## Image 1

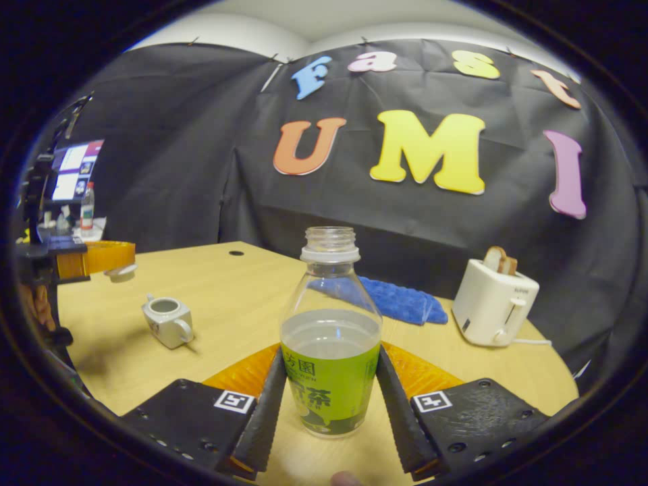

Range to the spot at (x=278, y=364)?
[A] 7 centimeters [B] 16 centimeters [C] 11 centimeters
C
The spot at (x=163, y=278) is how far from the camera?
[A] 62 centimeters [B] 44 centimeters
B
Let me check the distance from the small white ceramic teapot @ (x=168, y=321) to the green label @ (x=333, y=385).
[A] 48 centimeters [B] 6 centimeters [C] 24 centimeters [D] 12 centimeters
C
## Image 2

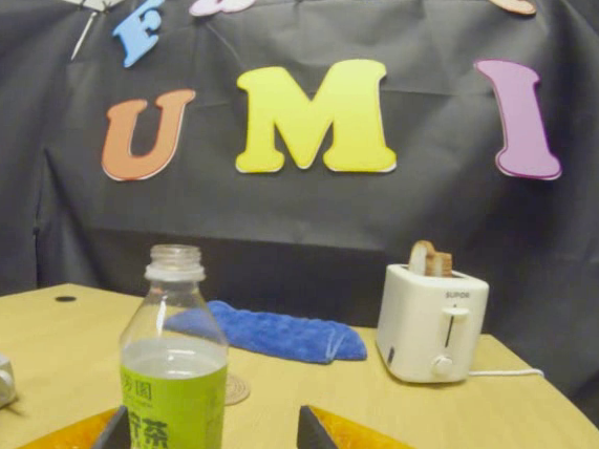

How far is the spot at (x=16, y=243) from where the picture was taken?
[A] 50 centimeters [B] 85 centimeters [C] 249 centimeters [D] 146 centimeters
B
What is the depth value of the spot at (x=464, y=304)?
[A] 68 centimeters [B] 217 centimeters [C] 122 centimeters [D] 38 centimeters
D
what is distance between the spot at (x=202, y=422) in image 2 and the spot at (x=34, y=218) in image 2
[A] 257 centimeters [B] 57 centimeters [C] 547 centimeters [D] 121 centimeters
D
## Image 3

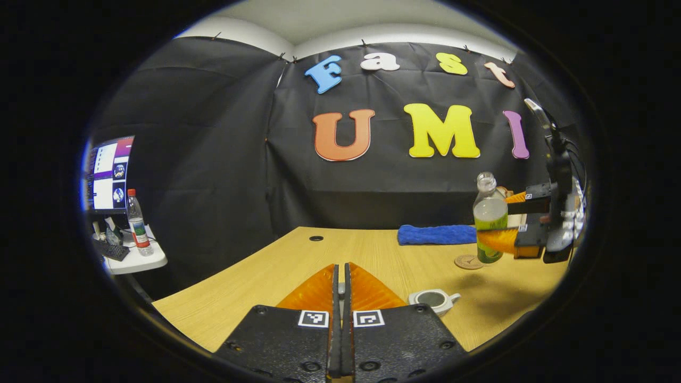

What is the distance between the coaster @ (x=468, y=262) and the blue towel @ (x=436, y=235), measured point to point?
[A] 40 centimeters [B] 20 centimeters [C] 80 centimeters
B
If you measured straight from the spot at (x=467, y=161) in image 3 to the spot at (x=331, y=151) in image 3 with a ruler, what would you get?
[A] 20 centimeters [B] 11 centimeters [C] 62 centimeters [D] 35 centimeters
C
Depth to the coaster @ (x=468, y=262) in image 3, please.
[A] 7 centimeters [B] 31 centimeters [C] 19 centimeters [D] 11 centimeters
B
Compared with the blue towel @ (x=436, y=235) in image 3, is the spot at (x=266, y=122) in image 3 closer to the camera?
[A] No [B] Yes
A
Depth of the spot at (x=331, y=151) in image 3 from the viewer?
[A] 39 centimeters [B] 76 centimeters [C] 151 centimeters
B
